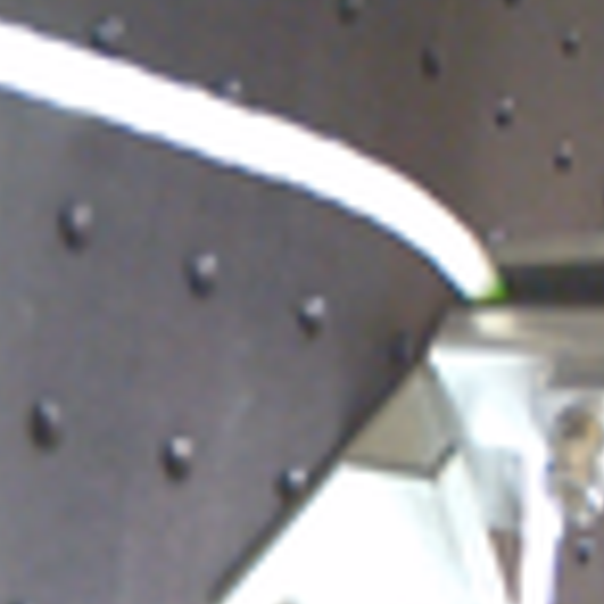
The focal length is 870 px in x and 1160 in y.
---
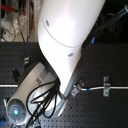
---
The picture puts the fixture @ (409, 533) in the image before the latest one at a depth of 158 millimeters.
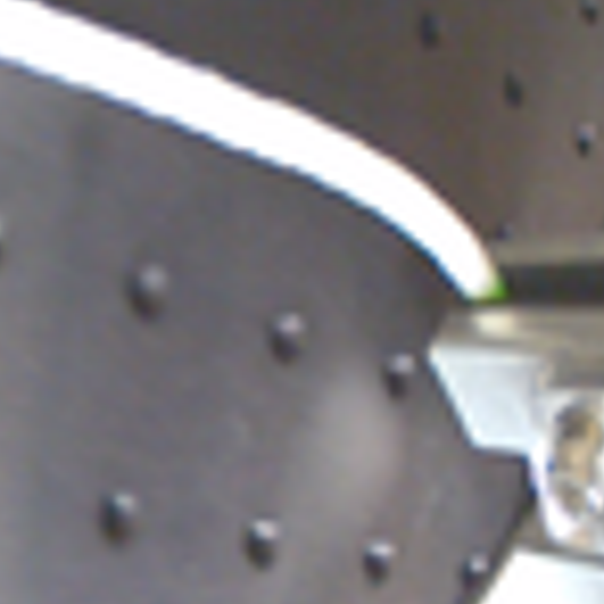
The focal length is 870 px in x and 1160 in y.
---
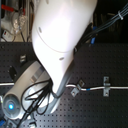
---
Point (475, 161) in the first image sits 195 millimeters from the camera.
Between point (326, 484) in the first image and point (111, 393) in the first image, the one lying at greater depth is point (326, 484) in the first image.
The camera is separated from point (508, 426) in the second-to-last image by 137 millimeters.
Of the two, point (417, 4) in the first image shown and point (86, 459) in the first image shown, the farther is point (417, 4) in the first image shown.
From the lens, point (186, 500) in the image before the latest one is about 124 millimeters away.
